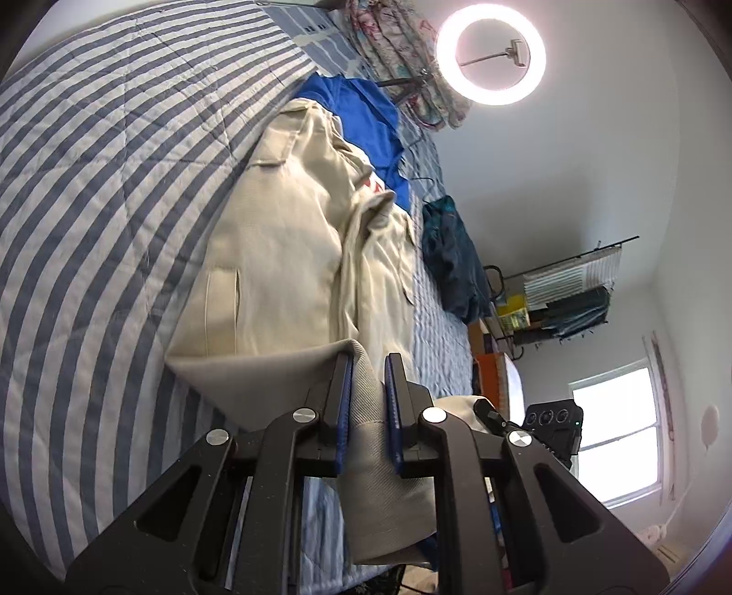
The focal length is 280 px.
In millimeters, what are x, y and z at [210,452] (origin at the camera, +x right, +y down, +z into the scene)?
(-42, 43, 57)

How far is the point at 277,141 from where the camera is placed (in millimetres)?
253

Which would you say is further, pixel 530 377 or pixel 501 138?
pixel 530 377

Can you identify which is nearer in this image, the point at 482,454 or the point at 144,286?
the point at 482,454

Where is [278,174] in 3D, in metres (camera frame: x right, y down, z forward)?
(-0.082, -0.106, 0.237)

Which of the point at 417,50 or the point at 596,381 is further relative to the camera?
the point at 596,381

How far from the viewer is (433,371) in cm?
49.1

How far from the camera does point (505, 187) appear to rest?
6.006ft

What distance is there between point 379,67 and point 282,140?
1.01m

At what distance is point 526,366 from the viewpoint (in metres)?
3.24

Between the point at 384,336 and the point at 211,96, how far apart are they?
13.67 inches

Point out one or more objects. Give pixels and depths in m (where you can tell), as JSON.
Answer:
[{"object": "beige jacket", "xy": [283, 256], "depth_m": 0.223}, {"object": "window", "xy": [615, 430]}]

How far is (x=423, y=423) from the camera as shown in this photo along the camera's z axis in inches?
2.95

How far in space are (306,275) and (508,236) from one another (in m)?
2.40

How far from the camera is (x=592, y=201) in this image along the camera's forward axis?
169.5 centimetres

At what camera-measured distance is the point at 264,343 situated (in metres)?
0.19

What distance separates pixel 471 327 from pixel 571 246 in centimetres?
128.6

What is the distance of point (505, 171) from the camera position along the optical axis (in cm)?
172.1
